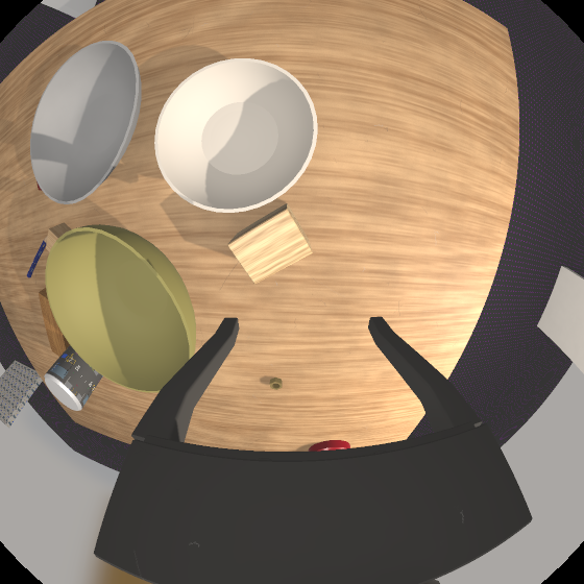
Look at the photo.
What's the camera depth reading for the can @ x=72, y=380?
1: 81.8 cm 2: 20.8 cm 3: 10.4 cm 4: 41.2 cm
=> 2
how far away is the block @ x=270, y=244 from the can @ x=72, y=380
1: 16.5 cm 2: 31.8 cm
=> 2
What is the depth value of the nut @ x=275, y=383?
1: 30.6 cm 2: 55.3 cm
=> 1
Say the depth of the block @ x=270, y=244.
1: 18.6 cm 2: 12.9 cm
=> 1
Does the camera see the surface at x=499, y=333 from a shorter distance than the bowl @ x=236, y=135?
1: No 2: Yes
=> 1
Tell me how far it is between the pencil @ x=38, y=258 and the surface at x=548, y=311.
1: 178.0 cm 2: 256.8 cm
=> 2
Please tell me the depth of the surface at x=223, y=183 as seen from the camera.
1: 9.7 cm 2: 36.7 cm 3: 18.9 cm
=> 3
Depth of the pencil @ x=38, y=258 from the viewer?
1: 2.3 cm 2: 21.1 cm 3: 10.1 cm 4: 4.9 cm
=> 2
